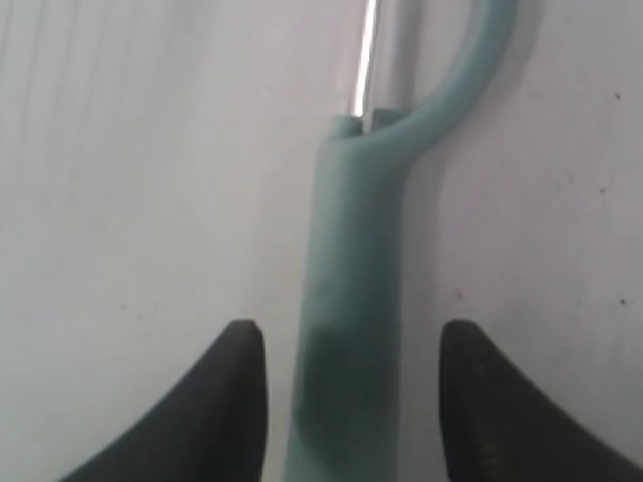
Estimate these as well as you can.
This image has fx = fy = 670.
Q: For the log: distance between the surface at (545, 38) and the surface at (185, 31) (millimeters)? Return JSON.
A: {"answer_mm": 70}
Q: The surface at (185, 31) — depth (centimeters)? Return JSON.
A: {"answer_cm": 13.1}
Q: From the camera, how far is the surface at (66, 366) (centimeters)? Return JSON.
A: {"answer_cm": 14.5}
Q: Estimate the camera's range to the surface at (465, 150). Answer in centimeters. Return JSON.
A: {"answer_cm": 13.2}
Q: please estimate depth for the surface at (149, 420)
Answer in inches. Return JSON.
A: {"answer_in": 3.6}
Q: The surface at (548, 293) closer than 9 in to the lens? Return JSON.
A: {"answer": true}
